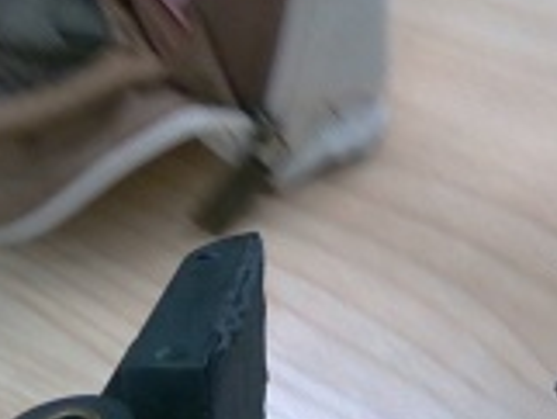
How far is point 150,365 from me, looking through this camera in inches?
2.8
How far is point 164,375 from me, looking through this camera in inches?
2.8
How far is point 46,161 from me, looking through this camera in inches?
6.2
